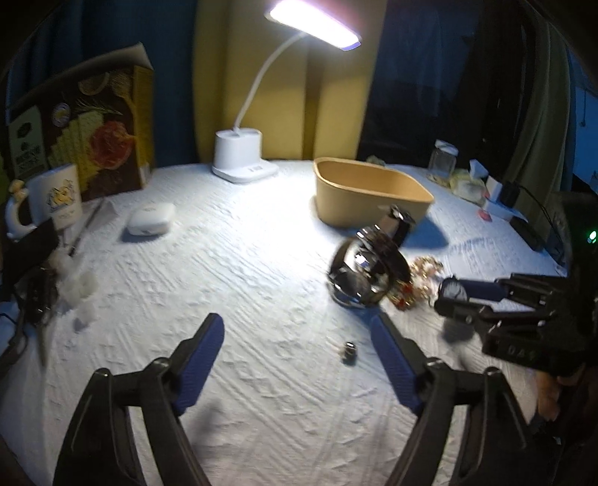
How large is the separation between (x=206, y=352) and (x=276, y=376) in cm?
6.4

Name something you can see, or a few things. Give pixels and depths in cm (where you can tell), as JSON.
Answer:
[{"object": "mug", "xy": [60, 197]}, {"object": "white desk lamp", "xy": [243, 157], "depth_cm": 37.1}, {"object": "wristwatches", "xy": [368, 269]}, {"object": "white earbud case", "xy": [149, 219], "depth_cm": 21.6}, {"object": "bead", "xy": [350, 351], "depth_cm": 15.0}, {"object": "cracker box", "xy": [82, 126]}]

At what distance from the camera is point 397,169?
0.534 m

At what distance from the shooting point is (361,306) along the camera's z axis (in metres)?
0.184

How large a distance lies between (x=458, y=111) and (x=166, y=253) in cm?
132.6

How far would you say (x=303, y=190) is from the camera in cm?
35.9

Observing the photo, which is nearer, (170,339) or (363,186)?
(170,339)

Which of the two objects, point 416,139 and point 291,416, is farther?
point 416,139

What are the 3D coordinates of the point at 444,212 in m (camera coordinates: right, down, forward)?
(0.288, -0.083, 0.371)

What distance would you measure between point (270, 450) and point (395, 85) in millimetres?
907

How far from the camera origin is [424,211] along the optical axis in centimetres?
26.0

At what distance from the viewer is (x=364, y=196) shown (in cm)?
24.4

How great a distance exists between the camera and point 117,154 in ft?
0.835

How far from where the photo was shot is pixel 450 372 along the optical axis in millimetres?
63

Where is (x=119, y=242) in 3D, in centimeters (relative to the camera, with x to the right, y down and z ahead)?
(-20.5, -1.5, 21.0)

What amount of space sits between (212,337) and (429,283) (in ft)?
0.732

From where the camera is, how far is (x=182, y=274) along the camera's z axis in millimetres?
191
